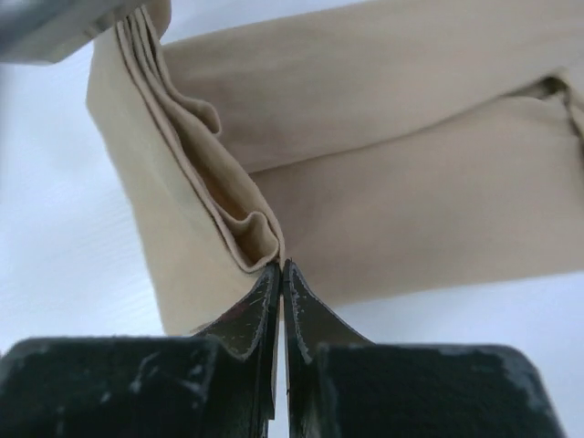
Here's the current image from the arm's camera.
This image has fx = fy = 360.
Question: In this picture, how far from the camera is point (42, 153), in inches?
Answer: 9.7

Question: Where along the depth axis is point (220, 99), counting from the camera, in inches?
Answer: 9.6

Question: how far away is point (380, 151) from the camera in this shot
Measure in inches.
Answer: 9.8

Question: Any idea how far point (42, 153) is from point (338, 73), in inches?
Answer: 8.4

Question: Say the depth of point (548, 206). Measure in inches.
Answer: 9.6

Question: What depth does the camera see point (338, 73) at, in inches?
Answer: 9.8

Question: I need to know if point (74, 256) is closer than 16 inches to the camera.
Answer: yes

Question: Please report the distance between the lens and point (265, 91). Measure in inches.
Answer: 9.6

